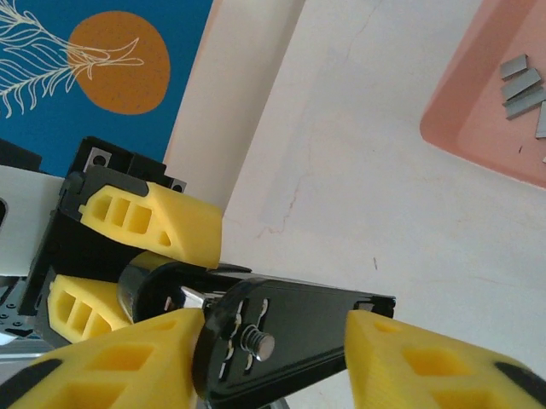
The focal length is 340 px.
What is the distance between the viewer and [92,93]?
55.3 cm

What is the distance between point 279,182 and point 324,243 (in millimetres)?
148

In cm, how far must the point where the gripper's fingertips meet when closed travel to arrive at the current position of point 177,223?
5.1

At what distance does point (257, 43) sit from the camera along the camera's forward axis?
0.634 meters

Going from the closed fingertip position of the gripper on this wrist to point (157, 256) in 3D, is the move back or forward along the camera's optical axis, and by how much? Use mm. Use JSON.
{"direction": "forward", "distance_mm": 24}

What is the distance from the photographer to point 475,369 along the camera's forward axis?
61 mm

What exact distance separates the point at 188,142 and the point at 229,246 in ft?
0.715

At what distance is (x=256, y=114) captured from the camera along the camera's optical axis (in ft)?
2.260

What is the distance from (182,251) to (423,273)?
23.5 centimetres

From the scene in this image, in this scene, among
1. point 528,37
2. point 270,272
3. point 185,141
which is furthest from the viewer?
point 185,141

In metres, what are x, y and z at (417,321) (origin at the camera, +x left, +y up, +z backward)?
(-0.122, -0.098, -0.279)

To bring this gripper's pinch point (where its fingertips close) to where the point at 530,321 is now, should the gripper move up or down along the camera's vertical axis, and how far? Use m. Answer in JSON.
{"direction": "down", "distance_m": 0.042}

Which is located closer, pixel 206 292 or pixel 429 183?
pixel 206 292

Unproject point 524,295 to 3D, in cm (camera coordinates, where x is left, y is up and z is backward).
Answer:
(-16.7, -6.0, -21.9)

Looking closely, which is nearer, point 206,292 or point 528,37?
point 206,292

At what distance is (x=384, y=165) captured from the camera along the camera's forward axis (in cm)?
34.3

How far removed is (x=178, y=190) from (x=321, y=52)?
382 millimetres

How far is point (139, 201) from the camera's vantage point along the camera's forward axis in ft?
0.425

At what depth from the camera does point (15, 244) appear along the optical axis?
0.511 feet

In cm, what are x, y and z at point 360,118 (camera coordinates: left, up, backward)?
(-10.3, 9.9, -38.8)

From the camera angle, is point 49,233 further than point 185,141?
No

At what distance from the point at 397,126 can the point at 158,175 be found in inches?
9.96

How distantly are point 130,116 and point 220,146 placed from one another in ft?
0.580

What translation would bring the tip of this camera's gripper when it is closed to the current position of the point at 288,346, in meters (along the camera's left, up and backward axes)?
(-0.004, -0.011, -0.010)

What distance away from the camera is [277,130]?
0.550m

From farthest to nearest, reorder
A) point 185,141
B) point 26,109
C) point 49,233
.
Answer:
point 185,141
point 26,109
point 49,233

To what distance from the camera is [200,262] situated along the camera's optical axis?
117mm
